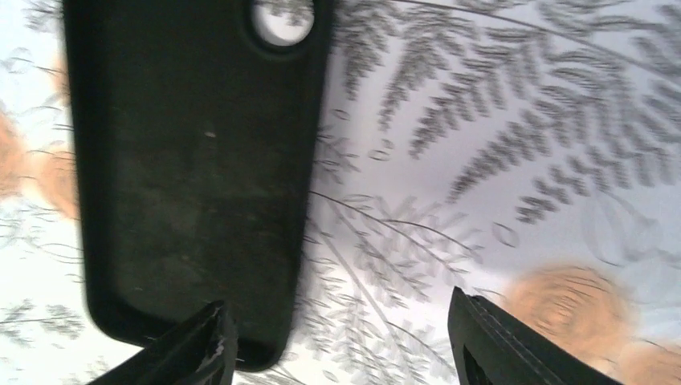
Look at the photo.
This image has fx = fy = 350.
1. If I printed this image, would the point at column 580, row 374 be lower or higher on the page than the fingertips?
The point at column 580, row 374 is lower in the image.
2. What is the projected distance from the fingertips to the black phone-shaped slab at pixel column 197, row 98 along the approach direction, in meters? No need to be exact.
That'd be 0.04 m.
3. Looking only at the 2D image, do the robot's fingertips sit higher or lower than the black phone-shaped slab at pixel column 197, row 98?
In the 2D image, the robot's fingertips appear lower than the black phone-shaped slab at pixel column 197, row 98.
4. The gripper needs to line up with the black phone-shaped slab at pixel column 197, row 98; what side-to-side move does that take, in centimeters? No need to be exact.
Just about 5 cm to the left.
